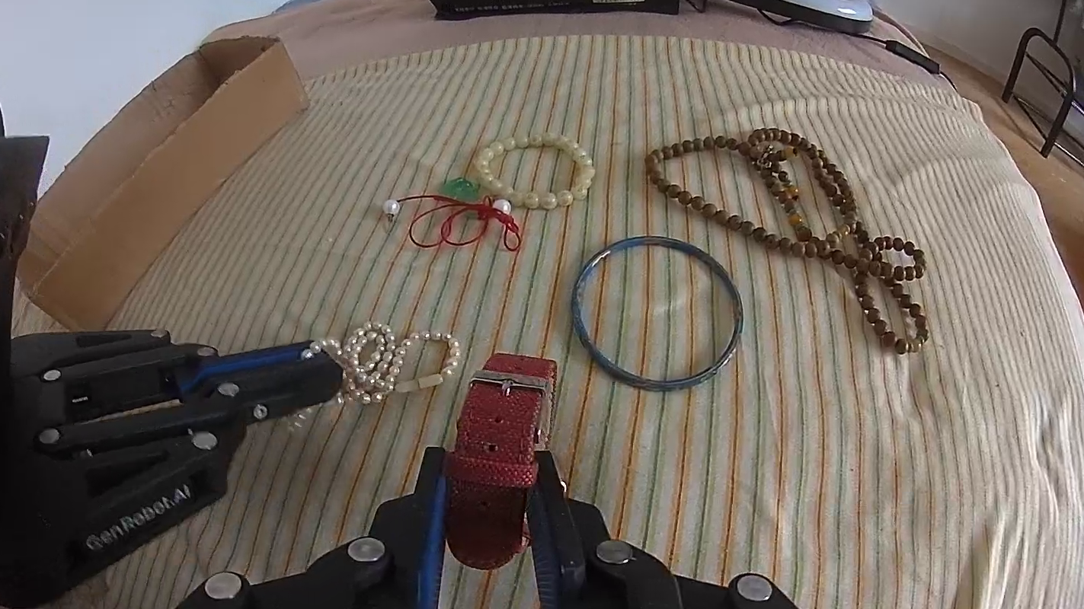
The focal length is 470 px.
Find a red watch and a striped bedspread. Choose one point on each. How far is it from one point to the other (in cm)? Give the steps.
Red watch: at (504, 427), depth ≈ 10.7 cm
Striped bedspread: at (820, 534), depth ≈ 11.8 cm
Gap in the image plane ≈ 12.0 cm
Depth gap = 11.8 − 10.7 = 1.1 cm
Distance = √(gap in the image plane² + depth gap²) = √(12.0² + 1.1²) = 12.1 cm
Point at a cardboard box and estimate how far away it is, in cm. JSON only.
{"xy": [173, 176], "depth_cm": 24.9}
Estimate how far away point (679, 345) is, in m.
0.165
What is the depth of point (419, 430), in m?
0.170
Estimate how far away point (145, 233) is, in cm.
24.9
